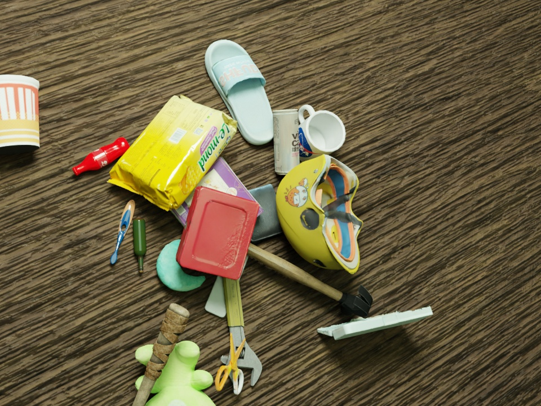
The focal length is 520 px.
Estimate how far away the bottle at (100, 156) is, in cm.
102.2
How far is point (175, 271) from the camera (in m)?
1.01
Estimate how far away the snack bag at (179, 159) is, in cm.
101.1
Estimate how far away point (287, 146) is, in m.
1.07
